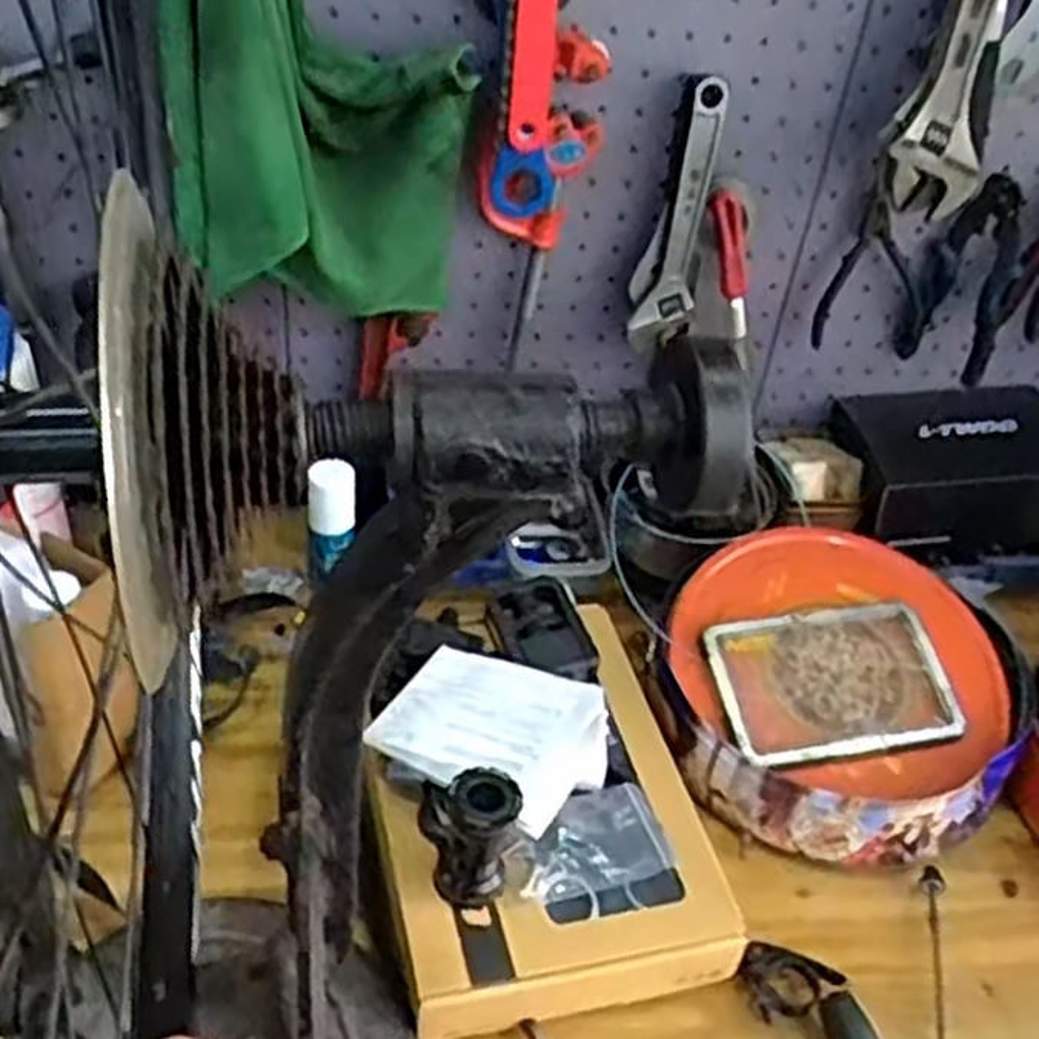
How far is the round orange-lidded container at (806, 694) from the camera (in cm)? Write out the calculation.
Edges: (652, 701), (1033, 701)
True span across the view ≈ 30.3 cm
Span in pixels = 1033 − 652 = 381 px
Focal length ≈ 1110 px
Depth = focal length × true span ÷ span in pixels = 1110 × 30.3 ÷ 381 = 88.3 cm
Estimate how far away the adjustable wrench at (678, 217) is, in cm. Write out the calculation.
Edges: (698, 76), (652, 348)
True span across the view ≈ 22.2 cm
Span in pixels = √((698 − 652)² + (348 − 76)²) = 276 px
Depth = focal length × true span ÷ span in pixels = 1110 × 22.2 ÷ 276 = 89.3 cm
